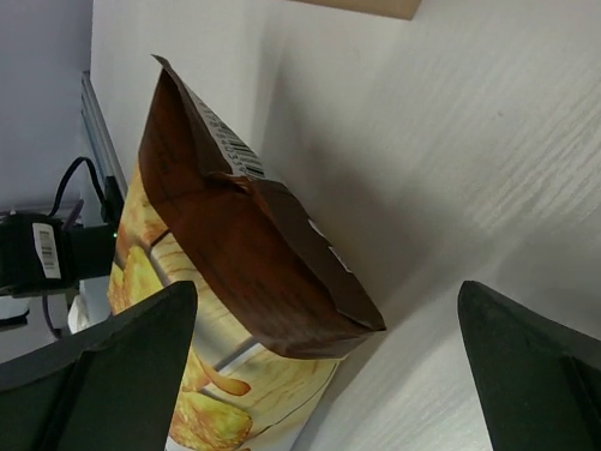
Prompt: What's the range from the camera to the spot at (349, 119)?
(1) 22 centimetres
(2) 32 centimetres
Response: (1)

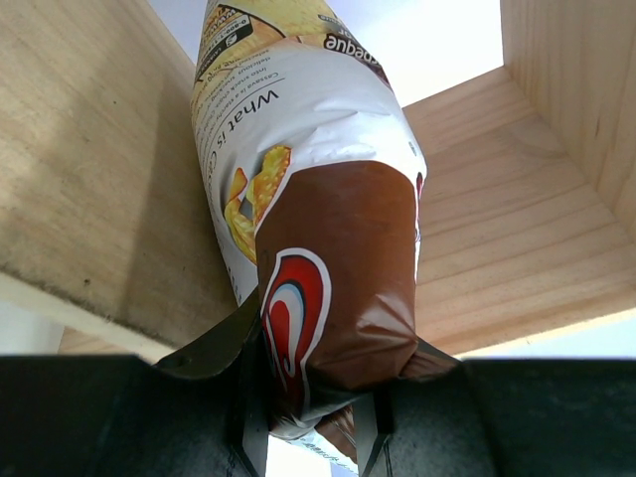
Prompt: What's the range from the camera to the spot at (89, 320)?
(1) 13 centimetres
(2) 3 centimetres
(3) 7 centimetres
Response: (1)

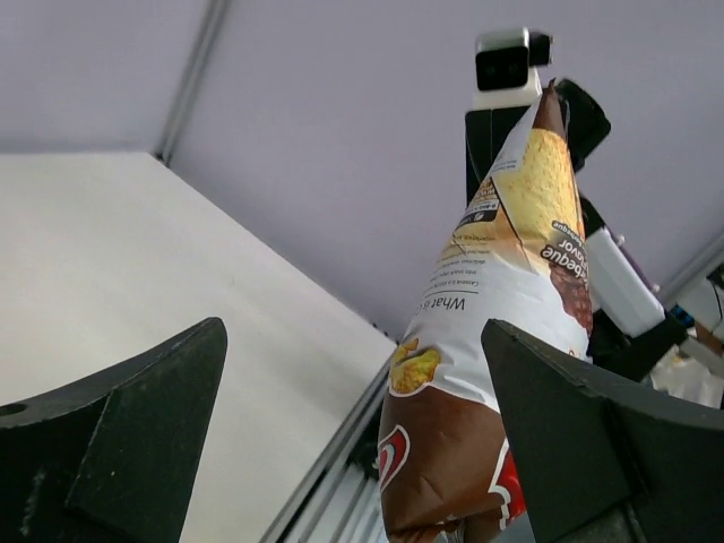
Prompt: What's the range from the camera to the spot at (557, 195)?
(1) 54 centimetres
(2) 80 centimetres
(3) 36 centimetres
(4) 25 centimetres
Response: (4)

